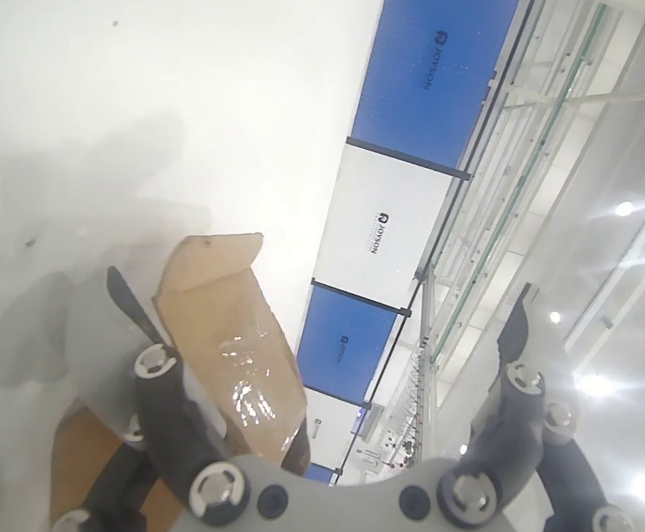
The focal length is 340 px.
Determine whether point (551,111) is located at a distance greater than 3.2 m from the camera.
Yep.
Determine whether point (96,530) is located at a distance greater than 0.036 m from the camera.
Yep.
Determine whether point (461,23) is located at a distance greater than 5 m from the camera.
Nope.
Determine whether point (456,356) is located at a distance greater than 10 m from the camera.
Nope.
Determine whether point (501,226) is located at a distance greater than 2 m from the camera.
Yep.
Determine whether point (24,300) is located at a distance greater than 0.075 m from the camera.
Yep.
